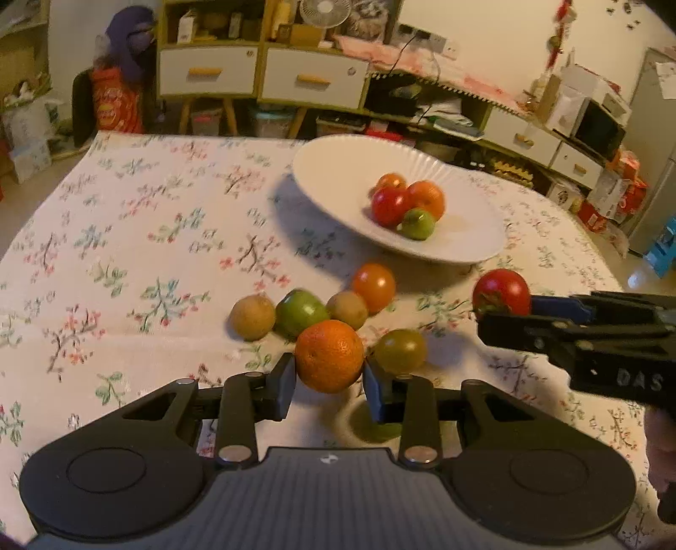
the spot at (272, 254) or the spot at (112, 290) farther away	spot at (272, 254)
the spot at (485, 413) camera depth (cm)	7
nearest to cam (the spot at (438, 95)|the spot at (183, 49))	spot at (183, 49)
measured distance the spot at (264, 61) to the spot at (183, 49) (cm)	30
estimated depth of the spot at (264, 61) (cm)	85
